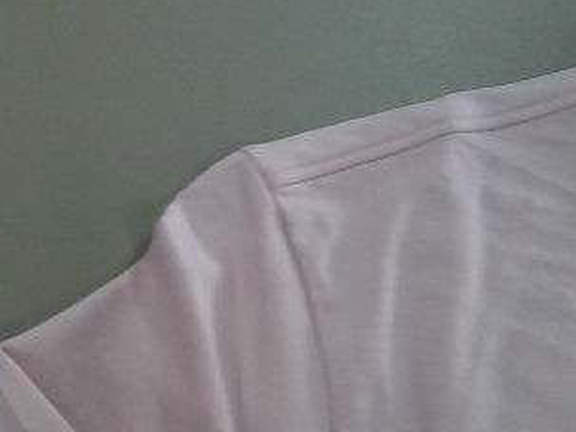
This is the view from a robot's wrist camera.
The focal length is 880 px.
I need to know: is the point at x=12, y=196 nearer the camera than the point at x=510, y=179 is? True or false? True.
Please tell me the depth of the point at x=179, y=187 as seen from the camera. 10.2 in.
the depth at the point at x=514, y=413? 9.9 in.
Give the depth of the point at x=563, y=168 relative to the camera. 11.4 in.
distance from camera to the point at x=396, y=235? 10.4 in.
